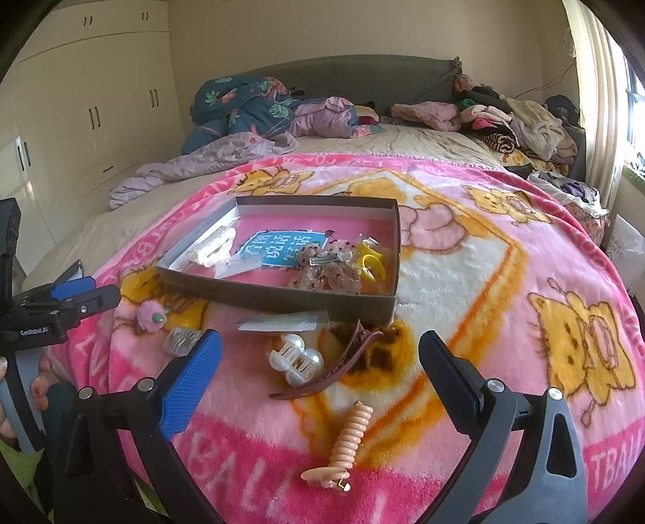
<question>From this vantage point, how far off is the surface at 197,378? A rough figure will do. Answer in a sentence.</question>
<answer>The surface at 197,378 sits about 0.08 metres away.</answer>
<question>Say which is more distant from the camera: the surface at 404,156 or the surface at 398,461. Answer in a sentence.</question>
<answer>I think the surface at 404,156.</answer>
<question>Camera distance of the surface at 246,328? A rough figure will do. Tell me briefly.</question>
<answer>Roughly 0.21 metres from the viewpoint.</answer>
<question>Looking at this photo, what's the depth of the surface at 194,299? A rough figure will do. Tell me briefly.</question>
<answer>Close to 0.28 metres.</answer>
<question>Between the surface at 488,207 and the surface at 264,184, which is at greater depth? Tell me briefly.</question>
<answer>The surface at 264,184.</answer>
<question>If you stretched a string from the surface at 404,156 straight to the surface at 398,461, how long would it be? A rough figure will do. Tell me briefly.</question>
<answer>Around 0.80 metres, point to point.</answer>
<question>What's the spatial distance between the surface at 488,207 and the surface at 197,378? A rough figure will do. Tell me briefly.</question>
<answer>About 0.55 metres, straight-line.</answer>
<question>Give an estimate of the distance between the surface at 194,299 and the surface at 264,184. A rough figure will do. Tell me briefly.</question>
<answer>Best guess: 0.40 metres.</answer>
